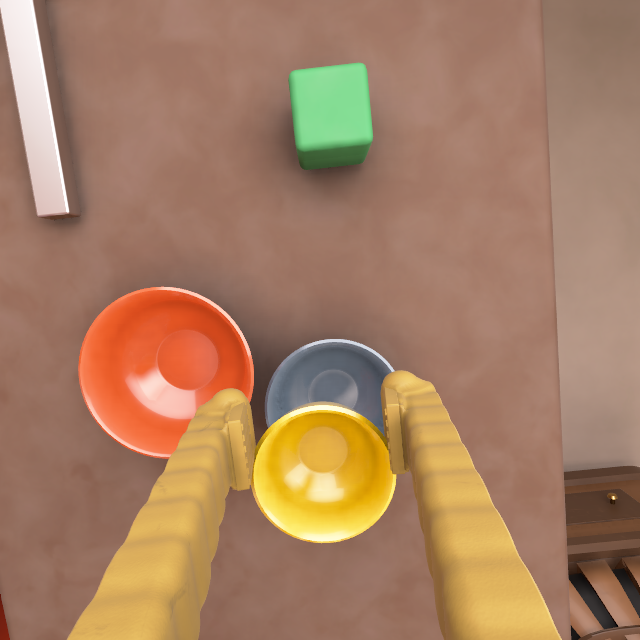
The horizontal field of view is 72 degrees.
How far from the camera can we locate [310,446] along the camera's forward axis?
258 millimetres

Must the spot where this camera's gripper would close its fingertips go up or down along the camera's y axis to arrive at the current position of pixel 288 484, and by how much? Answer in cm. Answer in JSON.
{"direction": "down", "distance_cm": 4.3}

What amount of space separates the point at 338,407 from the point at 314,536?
0.236ft

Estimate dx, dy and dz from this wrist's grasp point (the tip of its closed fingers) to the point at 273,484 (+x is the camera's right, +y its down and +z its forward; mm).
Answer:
(-25, 40, 16)

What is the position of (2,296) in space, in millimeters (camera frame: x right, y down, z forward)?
(-253, -19, 348)

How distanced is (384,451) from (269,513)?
0.069 m

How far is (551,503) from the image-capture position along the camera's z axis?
36.7 cm

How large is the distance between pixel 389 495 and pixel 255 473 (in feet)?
0.231

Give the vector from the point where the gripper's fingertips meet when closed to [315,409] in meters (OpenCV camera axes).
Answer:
(-0.001, -0.007, -0.006)

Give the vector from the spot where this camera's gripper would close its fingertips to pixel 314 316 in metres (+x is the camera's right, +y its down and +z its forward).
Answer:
(-0.003, -0.055, 0.121)

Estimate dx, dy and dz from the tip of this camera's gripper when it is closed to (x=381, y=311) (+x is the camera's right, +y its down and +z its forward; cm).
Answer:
(5.0, -5.9, 12.1)

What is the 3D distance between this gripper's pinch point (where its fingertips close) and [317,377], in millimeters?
120

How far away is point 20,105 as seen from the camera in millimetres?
314

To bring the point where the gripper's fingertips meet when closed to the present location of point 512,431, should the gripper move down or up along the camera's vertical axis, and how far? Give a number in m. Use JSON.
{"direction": "down", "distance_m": 0.039}

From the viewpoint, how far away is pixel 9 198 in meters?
0.339

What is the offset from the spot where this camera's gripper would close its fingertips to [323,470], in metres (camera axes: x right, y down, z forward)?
(0.003, 0.037, 0.032)

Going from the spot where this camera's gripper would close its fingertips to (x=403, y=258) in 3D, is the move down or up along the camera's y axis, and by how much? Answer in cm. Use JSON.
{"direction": "up", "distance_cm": 10.1}

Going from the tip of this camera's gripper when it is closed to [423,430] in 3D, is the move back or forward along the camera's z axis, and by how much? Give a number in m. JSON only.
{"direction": "back", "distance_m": 0.065}

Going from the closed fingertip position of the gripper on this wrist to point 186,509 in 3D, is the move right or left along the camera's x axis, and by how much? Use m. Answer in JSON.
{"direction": "left", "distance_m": 0.037}

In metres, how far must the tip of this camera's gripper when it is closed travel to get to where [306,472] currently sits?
0.049
